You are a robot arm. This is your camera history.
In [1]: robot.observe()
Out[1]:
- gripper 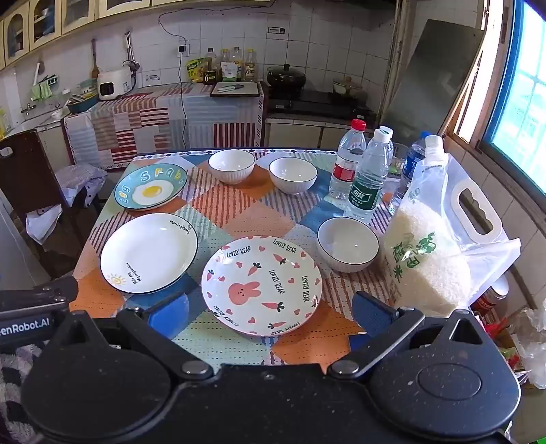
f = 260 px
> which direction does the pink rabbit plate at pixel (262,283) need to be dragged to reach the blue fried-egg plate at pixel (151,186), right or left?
Left.
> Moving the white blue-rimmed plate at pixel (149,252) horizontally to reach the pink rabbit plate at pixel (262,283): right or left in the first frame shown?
Right.
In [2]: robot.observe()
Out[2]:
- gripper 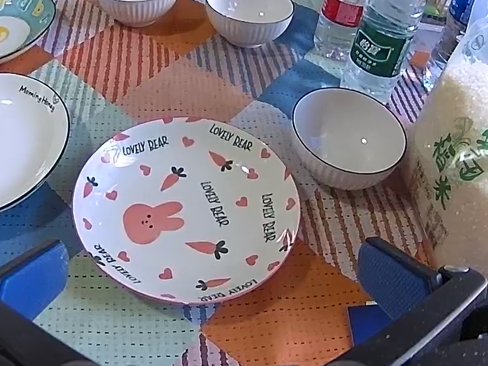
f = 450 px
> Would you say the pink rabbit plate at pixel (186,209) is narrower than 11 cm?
No.
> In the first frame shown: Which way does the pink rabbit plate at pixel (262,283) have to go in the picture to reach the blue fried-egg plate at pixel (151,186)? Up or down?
Up.
